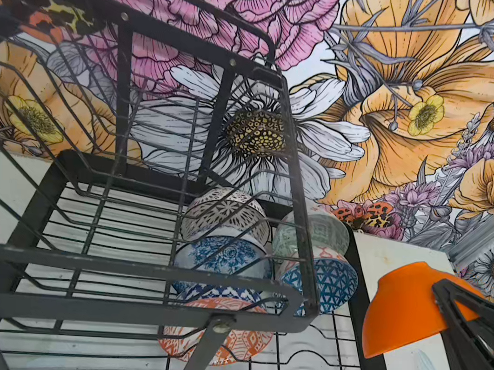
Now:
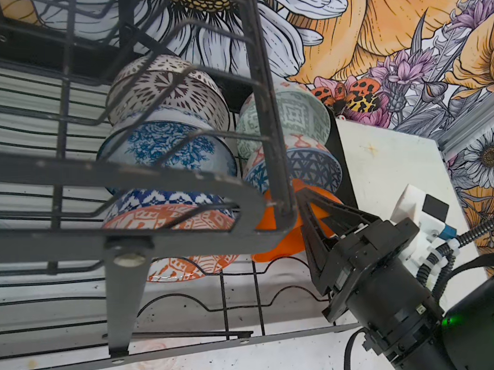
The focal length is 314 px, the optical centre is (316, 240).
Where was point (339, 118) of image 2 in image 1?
[358, 232]
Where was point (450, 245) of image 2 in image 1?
moved
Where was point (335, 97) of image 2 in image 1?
[355, 215]
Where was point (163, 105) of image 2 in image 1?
[225, 224]
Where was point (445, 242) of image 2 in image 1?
moved
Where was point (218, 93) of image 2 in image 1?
[263, 214]
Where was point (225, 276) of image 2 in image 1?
[253, 363]
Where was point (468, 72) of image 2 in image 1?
[468, 199]
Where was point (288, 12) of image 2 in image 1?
[319, 157]
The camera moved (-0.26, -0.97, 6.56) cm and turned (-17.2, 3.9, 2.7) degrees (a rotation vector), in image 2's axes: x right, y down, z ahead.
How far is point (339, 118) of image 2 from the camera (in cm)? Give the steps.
Same point in image 1: (358, 232)
Lens distortion: small, but non-square pixels can throw off triangulation
Depth by eye ≈ 56.3 cm
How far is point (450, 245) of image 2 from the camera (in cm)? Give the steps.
Same point in image 1: it moved, so can't triangulate
Depth by eye ≈ 29.3 cm
